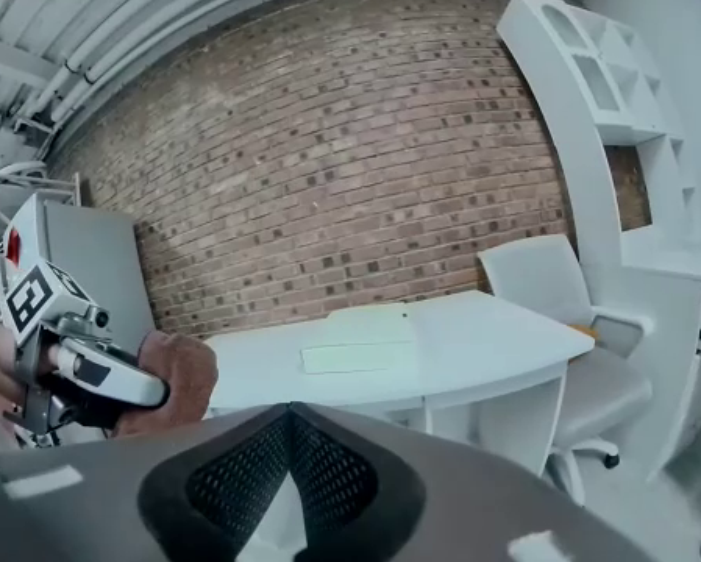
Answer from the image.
camera depth of the surface at [224, 130]	92.4 cm
nearest pick (the surface at [375, 362], the surface at [448, 172])	The surface at [375, 362]
the surface at [145, 216] vs the surface at [161, 400] closest	The surface at [161, 400]
